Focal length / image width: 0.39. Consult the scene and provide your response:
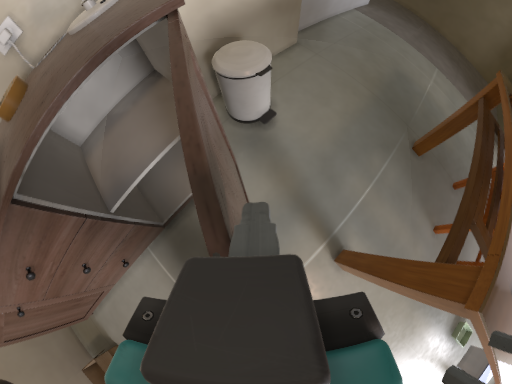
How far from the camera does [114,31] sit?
172 millimetres

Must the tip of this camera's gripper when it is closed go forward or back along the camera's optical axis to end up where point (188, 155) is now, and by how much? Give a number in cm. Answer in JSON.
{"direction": "back", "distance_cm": 2.4}

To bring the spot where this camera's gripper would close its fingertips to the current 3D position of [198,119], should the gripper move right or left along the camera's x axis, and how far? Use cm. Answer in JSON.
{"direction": "left", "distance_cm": 4.9}

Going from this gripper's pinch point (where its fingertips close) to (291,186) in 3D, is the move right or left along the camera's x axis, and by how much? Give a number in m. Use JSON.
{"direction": "right", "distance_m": 0.167}

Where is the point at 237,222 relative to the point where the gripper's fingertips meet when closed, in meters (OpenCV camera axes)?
(-0.026, 0.025, 0.098)

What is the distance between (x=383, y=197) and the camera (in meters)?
0.890

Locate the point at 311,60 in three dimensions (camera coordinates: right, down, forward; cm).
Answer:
(37.5, -88.7, 109.8)

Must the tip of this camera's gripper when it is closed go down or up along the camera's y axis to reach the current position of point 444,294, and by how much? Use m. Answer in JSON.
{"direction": "down", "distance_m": 0.166}

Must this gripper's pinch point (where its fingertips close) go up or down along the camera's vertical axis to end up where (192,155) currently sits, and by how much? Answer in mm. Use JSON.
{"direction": "up", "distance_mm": 44}

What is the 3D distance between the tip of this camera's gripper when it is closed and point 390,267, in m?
0.489

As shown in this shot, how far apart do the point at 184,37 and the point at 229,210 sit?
0.251m

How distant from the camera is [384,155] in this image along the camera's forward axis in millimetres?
937

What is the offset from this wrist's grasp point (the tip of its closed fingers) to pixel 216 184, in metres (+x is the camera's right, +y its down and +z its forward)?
(-0.030, -0.022, -0.019)

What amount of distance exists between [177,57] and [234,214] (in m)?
0.208

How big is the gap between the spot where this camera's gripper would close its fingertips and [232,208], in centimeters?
10.0

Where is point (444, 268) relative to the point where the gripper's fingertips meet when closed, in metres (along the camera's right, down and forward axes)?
(0.374, 0.136, 0.077)

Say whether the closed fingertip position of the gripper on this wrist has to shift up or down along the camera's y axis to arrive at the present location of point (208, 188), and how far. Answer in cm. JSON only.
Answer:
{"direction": "up", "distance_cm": 1.9}

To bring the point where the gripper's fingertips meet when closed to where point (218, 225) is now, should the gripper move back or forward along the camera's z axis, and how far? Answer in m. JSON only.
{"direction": "back", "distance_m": 0.036}

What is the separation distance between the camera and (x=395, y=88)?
1.037m

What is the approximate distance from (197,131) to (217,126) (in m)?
0.355
